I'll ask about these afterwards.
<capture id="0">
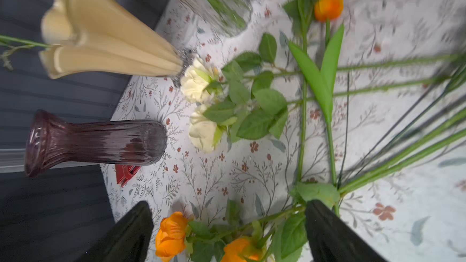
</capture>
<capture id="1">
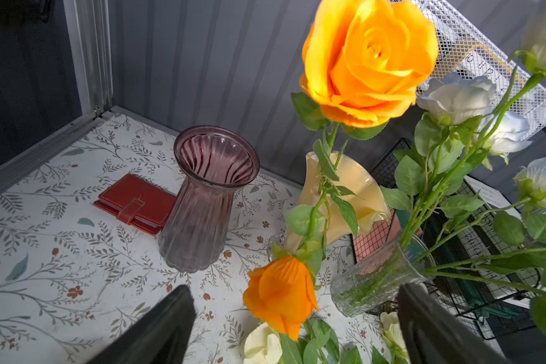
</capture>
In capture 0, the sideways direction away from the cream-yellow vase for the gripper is right.
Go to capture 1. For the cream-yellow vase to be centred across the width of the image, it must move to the left.
